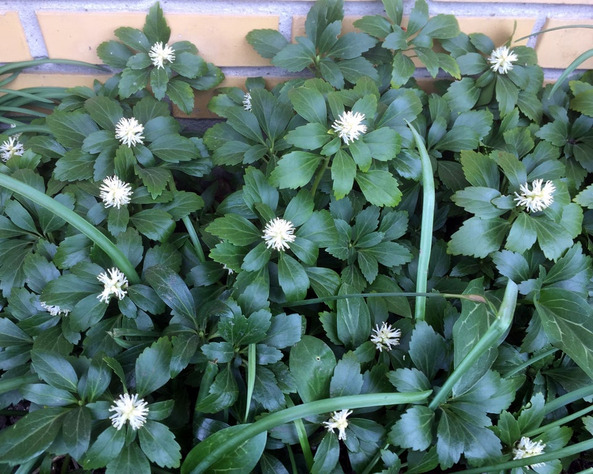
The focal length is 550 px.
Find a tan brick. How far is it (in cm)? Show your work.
Pixel: (466, 25)
Edge pixels: (292, 27), (531, 29)
Apparent size = √((531 - 292)² + (29 - 27)²) = 239 px
Real size ≈ 20.7 cm
Depth = focal length · real size / apparent size = 550 · 20.7 / 239 = 47.6 cm
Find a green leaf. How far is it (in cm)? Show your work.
Pixel: (471, 336)
Edge pixels: (469, 387), (476, 279)
Apparent size = √((476 - 469)² + (387 - 279)²) = 108 px
Real size ≈ 7.1 cm
Depth = focal length · real size / apparent size = 550 · 7.1 / 108 = 36.2 cm
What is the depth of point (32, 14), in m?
0.45
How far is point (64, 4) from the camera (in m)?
0.45
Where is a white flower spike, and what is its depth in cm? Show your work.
Pixel: (536, 195)
Edge pixels: (514, 200), (555, 189)
Apparent size = √((555 - 514)² + (200 - 189)²) = 42 px
Real size ≈ 3.1 cm
Depth = focal length · real size / apparent size = 550 · 3.1 / 42 = 40.6 cm
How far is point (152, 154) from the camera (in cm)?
42.6
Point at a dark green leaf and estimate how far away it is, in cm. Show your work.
Pixel: (312, 368)
Edge pixels: (309, 336), (314, 399)
Apparent size = √((314 - 309)² + (399 - 336)²) = 63 px
Real size ≈ 4.2 cm
Depth = focal length · real size / apparent size = 550 · 4.2 / 63 = 36.7 cm
